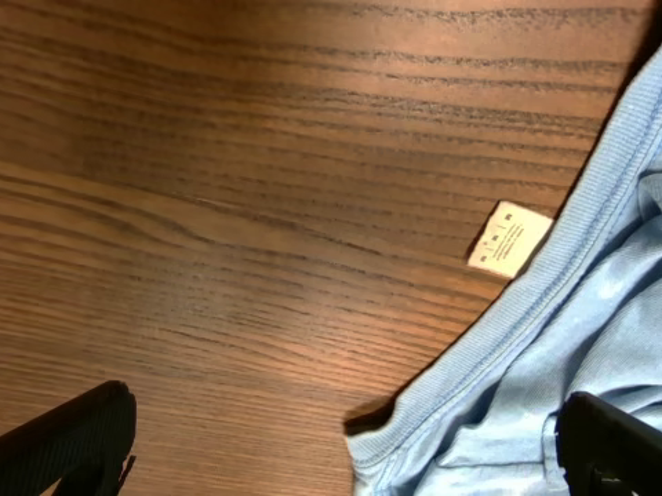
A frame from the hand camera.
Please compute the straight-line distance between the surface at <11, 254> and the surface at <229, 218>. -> around 77 mm
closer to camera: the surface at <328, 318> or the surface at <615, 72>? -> the surface at <615, 72>
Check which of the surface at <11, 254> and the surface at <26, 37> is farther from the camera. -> the surface at <11, 254>
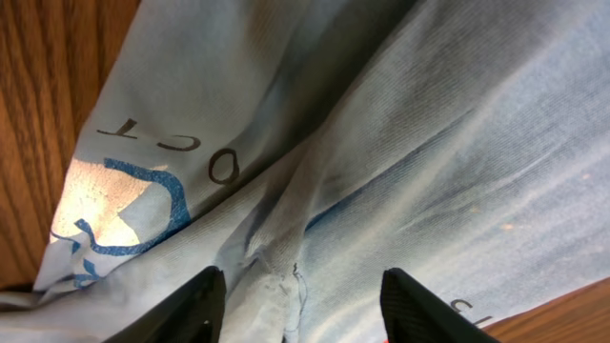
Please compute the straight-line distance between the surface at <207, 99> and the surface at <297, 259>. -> around 75 mm
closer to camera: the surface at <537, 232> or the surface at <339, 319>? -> the surface at <537, 232>
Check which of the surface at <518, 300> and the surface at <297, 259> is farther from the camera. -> the surface at <518, 300>
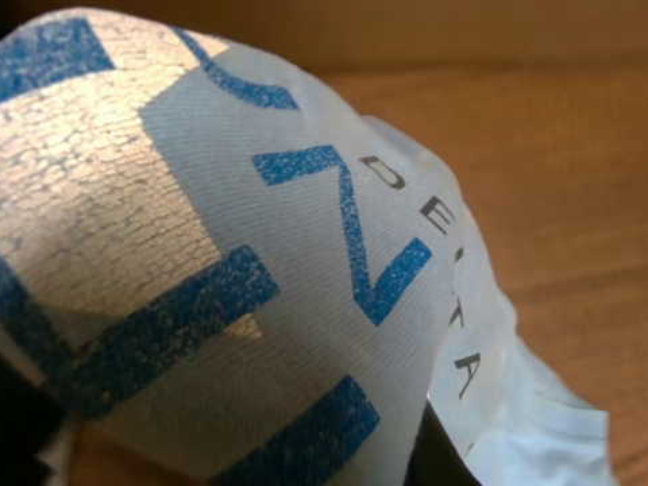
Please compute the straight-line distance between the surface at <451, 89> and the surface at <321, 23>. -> around 108 mm
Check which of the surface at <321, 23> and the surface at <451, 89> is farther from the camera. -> the surface at <451, 89>
